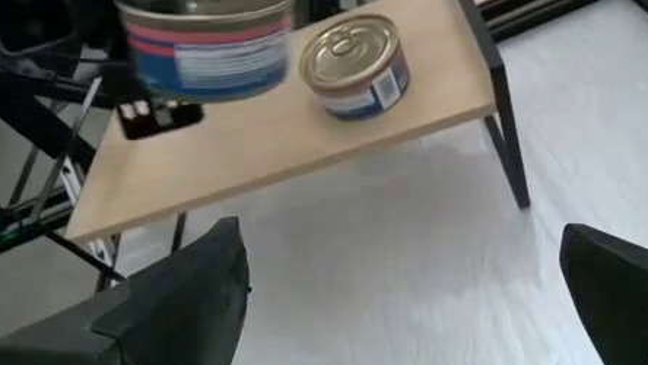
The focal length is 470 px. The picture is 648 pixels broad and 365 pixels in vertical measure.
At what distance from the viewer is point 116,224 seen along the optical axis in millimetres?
439

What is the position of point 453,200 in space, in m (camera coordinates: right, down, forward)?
(0.136, 0.019, 0.484)

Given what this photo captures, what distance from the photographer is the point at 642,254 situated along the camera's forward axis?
8.1 cm

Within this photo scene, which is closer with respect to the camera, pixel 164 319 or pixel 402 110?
pixel 164 319

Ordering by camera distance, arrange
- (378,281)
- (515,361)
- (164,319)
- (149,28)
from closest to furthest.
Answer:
(164,319), (149,28), (515,361), (378,281)

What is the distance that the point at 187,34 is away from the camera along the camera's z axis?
22.0 centimetres

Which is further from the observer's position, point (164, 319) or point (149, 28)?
point (149, 28)

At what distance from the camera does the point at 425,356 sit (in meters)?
0.400

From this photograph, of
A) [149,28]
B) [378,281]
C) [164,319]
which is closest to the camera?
[164,319]

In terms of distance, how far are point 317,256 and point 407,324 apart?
13.4 cm

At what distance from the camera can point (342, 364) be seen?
429mm

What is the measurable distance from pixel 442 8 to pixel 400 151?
0.186 metres

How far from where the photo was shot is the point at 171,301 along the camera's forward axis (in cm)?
7.3

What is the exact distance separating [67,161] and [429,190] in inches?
17.61

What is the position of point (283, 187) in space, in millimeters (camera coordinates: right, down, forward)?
(-49, 6, 613)

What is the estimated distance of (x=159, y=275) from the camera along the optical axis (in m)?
0.079

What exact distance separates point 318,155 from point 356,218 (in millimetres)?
168

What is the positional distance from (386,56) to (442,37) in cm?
8.5

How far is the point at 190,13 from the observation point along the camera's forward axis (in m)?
0.223

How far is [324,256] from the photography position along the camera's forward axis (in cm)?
51.5

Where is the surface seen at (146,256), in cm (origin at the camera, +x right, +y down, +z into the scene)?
(-22.7, 9.5, 63.7)

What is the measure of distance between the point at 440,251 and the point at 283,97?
212 millimetres

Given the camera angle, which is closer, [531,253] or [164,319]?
[164,319]
